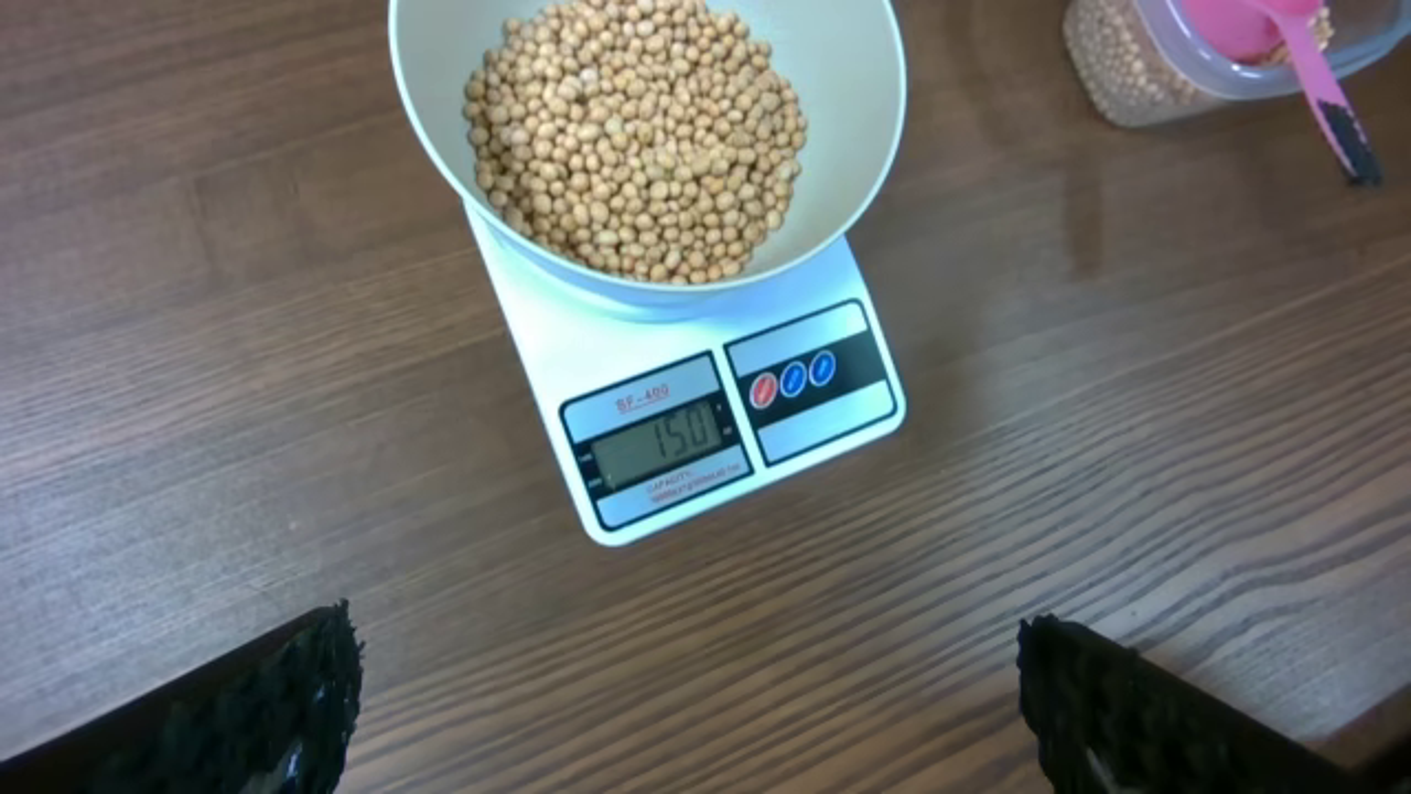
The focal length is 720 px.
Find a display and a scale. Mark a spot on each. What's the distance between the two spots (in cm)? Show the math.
Display: pixel (664, 442), depth ~ 29.5 cm
Scale: pixel (702, 400), depth ~ 30.0 cm
Difference across the image ~ 2.3 cm
Depth difference = 30.0 - 29.5 = 0.5 cm
Distance = sqrt(difference across the image**2 + depth difference**2) = sqrt(2.3**2 + 0.5**2) = 2.4 cm
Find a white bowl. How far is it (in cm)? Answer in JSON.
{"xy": [841, 58], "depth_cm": 27.2}
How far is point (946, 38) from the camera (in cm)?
38.0
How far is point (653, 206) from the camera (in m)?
0.266
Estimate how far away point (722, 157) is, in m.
0.275
